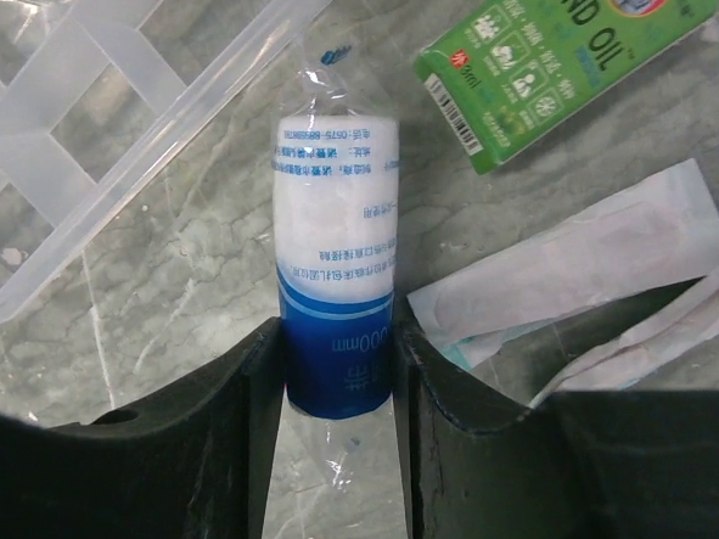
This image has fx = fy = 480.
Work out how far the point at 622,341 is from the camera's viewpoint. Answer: ~138 mm
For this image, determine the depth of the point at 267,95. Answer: ~138 mm
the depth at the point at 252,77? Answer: ~136 mm
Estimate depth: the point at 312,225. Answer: ~114 mm
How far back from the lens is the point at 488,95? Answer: ~111 mm
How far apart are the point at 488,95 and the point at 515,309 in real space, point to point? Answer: ~64 mm
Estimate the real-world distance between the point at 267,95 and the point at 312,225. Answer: ~49 mm
